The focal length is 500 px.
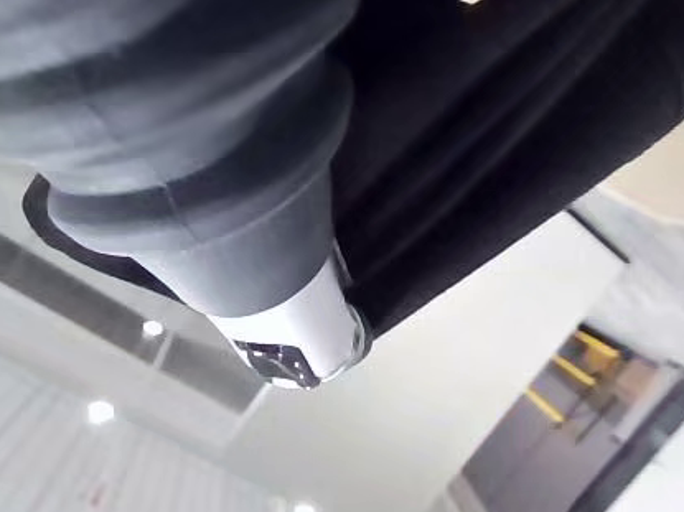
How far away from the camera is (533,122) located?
0.095 metres

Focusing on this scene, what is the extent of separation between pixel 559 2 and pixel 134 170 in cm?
6.7

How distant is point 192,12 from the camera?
4.5 cm

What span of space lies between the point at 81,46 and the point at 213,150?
16 mm

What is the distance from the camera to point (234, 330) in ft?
0.277

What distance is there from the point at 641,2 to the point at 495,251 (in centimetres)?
4.9

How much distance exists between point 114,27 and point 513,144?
0.243 feet

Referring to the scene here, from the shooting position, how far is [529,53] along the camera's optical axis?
82mm

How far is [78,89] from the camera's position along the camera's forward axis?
0.152 feet

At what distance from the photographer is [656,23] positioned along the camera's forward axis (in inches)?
3.36

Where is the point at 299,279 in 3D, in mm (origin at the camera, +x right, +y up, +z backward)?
(-7, -3, -75)

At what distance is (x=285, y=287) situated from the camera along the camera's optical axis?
0.074m

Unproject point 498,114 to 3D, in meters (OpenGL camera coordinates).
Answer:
(0.028, 0.025, -0.091)

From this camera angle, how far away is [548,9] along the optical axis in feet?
0.254

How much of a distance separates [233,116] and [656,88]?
0.083 meters

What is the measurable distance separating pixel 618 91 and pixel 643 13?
14mm

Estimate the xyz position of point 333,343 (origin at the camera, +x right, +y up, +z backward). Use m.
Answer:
(-0.002, -0.016, -0.095)

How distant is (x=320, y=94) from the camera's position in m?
0.063
